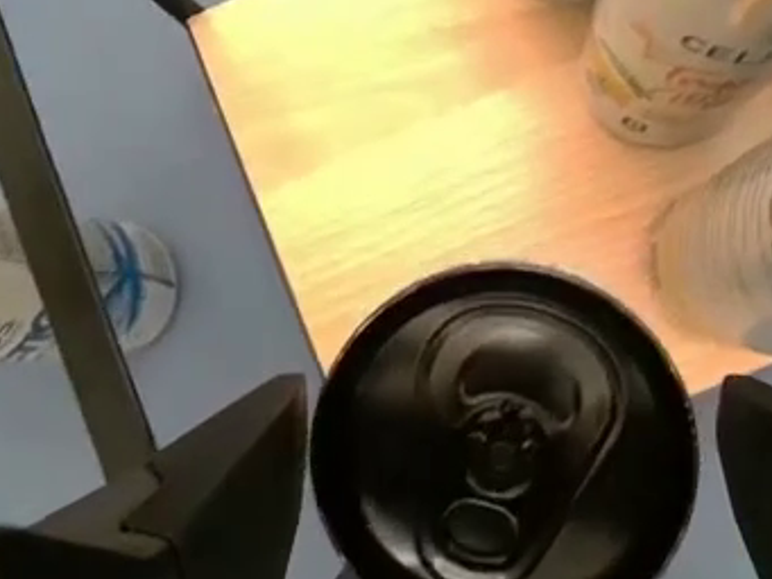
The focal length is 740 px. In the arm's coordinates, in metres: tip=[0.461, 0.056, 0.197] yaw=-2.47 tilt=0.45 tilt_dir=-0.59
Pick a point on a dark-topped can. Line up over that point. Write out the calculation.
Dark-topped can: at (503, 448)
Where the gripper would land: (525, 410)
Gap right in the image ≈ -0.002 m
Gap up in the image ≈ -0.005 m
Image right, in the arm's axes = (cos(yaw), sin(yaw)) = (cos(-2.47), sin(-2.47)) = (-0.783, -0.622)
Image up, in the arm's axes = (-sin(yaw), cos(yaw)) = (0.622, -0.783)
Move = gap right × image right + gap up × image up = -0.002 × (-0.783, -0.622) + (-0.005) × (0.622, -0.783) = (-0.002, 0.005) m
Target = tip + move = (0.461, 0.056) + (-0.002, 0.005) = (0.459, 0.061) m
Distance to move = √((-0.002)² + 0.005²) = 0.005 m
Lined up before the move (within 0.02 m)? 0.005 < 0.02, so yes
